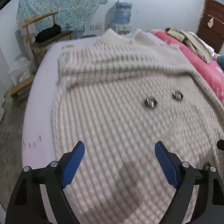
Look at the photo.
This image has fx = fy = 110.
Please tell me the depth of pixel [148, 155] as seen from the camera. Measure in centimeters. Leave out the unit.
13.2

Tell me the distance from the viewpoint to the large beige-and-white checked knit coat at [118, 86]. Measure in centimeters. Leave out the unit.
20.8

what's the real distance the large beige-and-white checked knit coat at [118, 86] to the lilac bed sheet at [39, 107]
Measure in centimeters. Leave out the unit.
17.3

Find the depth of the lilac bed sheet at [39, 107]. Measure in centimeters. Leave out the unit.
18.5

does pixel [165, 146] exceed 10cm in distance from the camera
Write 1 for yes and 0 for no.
1

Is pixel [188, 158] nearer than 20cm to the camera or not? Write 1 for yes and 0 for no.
1

